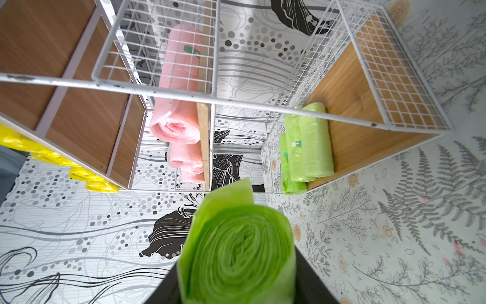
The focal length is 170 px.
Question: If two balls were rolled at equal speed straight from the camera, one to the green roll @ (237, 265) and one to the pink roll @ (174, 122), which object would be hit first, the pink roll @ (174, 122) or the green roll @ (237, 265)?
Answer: the green roll

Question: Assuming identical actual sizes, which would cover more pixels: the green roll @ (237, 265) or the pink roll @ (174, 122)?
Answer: the green roll

